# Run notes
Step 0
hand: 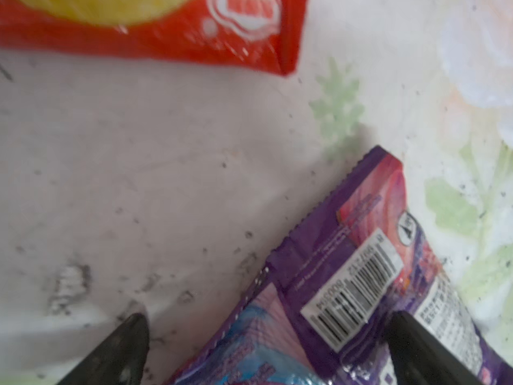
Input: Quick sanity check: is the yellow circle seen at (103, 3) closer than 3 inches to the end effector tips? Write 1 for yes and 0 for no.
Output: 0
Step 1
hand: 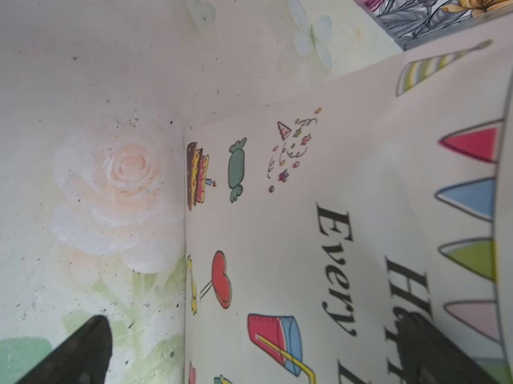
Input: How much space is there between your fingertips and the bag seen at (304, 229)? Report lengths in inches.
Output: Roughly 2.0 inches.
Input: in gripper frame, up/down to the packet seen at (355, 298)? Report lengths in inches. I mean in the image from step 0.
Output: Up by 0.5 inches.
